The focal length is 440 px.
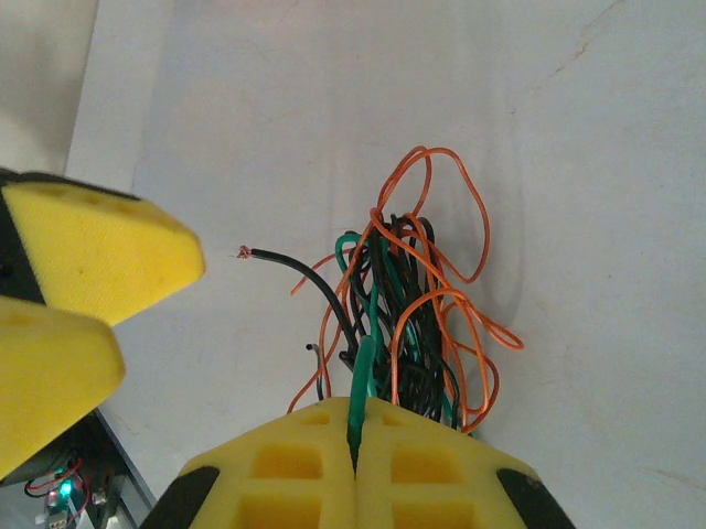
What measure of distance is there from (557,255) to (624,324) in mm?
32

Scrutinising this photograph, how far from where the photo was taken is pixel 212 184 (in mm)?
315

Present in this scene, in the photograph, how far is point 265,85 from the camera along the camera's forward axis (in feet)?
0.930

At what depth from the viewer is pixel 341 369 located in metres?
0.224

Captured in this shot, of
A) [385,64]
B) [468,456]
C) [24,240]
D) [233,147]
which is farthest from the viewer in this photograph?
[233,147]

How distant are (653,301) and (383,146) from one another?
0.438 feet

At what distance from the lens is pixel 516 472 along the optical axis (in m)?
0.063

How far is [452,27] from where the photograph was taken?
0.645ft

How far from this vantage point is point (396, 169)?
0.649 feet

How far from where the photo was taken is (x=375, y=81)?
0.733 feet

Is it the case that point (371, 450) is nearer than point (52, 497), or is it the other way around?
point (371, 450)

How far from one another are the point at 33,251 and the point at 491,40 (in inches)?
7.50

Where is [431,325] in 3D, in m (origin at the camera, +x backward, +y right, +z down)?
(-0.163, 0.030, 0.023)

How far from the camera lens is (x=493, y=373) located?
0.565 feet

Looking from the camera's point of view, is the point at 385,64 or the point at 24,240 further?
the point at 385,64

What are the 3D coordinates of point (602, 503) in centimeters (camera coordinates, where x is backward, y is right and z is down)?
(-14.6, 8.6, 8.1)

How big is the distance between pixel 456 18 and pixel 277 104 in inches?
4.83

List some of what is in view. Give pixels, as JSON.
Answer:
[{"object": "single green wire", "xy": [362, 381]}]
